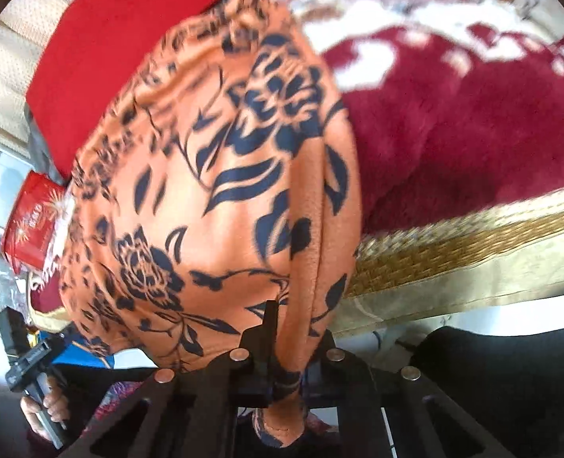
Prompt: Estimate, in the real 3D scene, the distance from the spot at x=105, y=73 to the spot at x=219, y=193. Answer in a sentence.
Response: I'd say 65.6 cm.

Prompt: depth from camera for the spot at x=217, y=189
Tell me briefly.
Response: About 11.4 cm from the camera.

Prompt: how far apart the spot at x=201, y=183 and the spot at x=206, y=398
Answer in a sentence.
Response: I get 10.0 cm.

